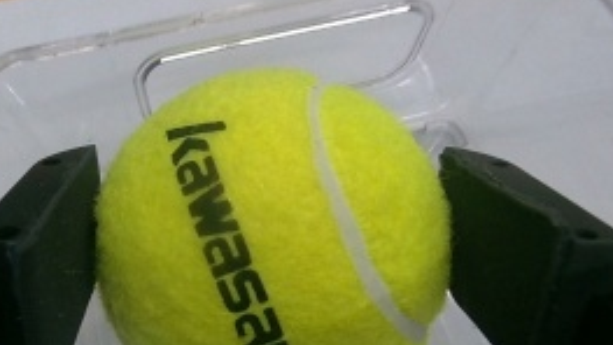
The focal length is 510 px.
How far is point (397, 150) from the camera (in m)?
0.092
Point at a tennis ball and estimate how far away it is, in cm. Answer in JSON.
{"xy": [271, 252], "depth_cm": 8.2}
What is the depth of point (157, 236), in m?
0.086
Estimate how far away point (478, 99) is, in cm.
20.3
